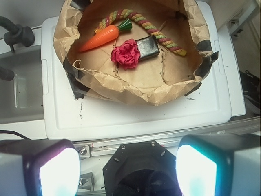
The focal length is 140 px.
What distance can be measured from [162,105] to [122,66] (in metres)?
0.120

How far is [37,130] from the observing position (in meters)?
0.291

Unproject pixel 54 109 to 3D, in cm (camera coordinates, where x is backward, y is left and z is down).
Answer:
(-28.7, 15.1, 2.2)

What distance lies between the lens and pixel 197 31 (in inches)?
7.84

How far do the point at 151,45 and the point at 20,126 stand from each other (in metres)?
0.344

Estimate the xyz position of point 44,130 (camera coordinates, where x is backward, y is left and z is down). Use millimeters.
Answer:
(-290, 178, 68)

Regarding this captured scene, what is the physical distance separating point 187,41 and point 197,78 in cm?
14.7

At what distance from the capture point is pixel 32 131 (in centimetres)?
29.2

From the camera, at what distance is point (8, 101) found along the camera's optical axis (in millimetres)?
303

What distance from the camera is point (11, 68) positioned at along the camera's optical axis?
1.007ft

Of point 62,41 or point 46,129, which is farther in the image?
point 46,129

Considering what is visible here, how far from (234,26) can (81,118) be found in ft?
1.349

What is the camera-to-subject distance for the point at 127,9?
28.5 cm

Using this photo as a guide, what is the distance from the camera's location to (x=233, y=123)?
28.0cm

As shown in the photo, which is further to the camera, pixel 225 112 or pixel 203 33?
pixel 225 112

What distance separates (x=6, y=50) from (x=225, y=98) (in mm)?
535

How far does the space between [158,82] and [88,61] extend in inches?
6.28

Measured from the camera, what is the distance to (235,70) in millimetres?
291

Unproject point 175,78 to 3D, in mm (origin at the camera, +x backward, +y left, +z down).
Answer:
(-291, -113, -46)

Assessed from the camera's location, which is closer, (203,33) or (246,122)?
(203,33)

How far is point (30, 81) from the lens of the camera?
304 millimetres
